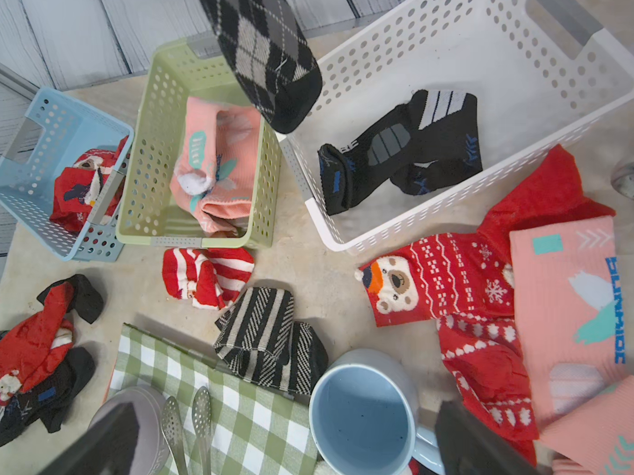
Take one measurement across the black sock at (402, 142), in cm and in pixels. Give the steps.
True span ≈ 18.2 cm
Opposite edges: (320, 173), (476, 115)
Span in the image = √((476 − 320)² + (173 − 115)²) = 166 px
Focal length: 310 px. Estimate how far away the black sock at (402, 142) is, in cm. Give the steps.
Depth = focal length × true span ÷ span in the image = 310 × 18.2 ÷ 166 = 34.0 cm
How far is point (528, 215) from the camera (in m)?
0.297
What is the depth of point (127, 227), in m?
0.424
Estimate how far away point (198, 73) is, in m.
0.504
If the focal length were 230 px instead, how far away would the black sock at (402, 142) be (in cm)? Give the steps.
Depth = focal length × true span ÷ span in the image = 230 × 18.2 ÷ 166 = 25.2 cm
